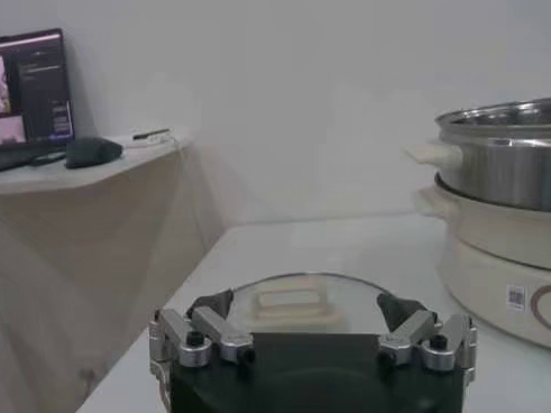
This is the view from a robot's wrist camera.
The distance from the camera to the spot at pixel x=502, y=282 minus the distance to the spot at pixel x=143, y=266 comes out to -22.7 in.
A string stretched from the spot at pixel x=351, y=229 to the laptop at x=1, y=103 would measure 31.9 in.
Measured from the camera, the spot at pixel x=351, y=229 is 28.0 in away.
